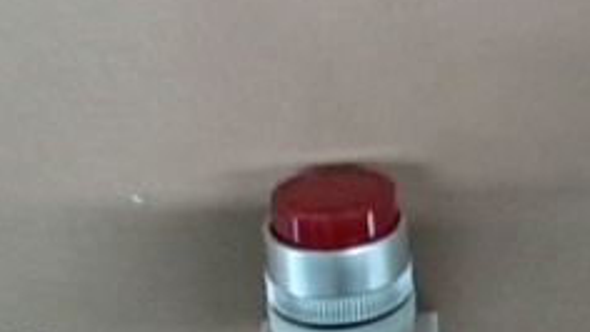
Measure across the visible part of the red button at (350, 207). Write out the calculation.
Physical size ≈ 2.3 cm
Edges: (271, 207), (396, 207)
Size in pixels = 396 - 271 = 125 px
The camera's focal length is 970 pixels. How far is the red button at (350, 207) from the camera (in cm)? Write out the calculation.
Distance = focal length · physical size / size in pixels = 970 · 2.3 / 125 = 17.8 cm
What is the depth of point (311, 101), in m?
0.190
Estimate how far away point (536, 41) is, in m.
0.188
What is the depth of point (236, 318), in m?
0.202
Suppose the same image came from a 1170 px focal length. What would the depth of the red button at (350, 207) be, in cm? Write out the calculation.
Distance = focal length · physical size / size in pixels = 1170 · 2.3 / 125 = 21.5 cm
